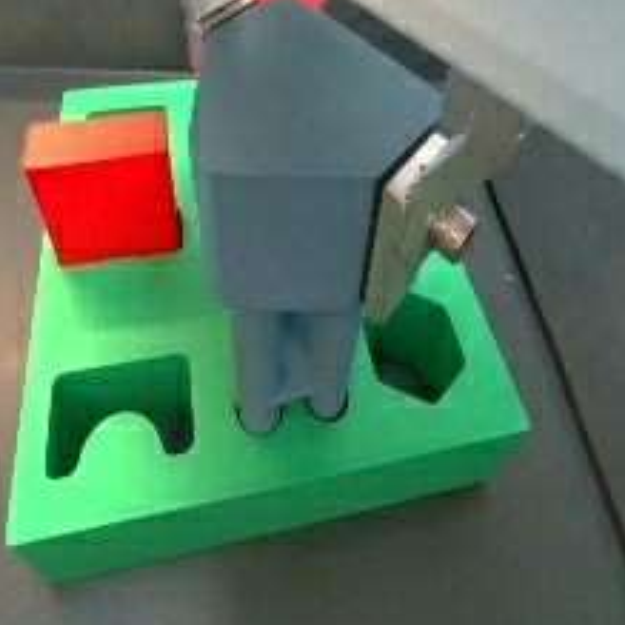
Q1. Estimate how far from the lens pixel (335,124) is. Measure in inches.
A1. Approximately 4.9 in.

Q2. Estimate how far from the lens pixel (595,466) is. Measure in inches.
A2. Approximately 10.4 in.

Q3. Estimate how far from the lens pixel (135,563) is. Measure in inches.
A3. Approximately 8.3 in.

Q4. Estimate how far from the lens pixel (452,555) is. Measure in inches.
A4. Approximately 9.2 in.

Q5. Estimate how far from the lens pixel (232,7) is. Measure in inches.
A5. Approximately 5.8 in.

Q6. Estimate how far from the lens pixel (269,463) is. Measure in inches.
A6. Approximately 7.6 in.

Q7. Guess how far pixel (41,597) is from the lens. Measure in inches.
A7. 7.9 in from the camera.

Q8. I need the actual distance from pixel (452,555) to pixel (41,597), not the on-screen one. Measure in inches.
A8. About 7.9 in apart.

